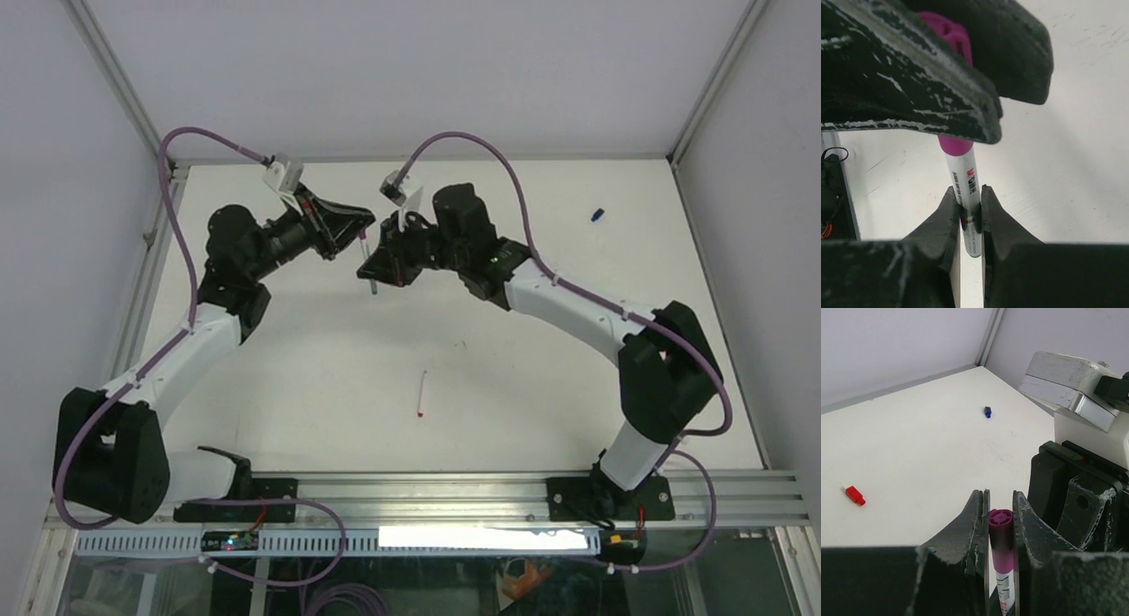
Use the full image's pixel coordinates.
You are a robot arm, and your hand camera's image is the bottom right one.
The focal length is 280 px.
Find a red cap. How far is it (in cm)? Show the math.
Position in the image: (853, 495)
Edge pixels: (847, 487), (864, 504)
Apparent size = sqrt((864 - 847)**2 + (504 - 487)**2) = 24 px
Real size ~ 3.6 cm
Distance = focal length * real size / apparent size = 280 * 3.6 / 24 = 42.0 cm
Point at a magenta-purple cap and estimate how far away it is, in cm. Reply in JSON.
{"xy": [1001, 529], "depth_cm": 12.2}
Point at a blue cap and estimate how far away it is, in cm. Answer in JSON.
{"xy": [987, 412], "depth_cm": 70.3}
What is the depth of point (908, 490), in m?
0.47
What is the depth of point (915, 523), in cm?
43.3
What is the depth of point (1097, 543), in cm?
15.6
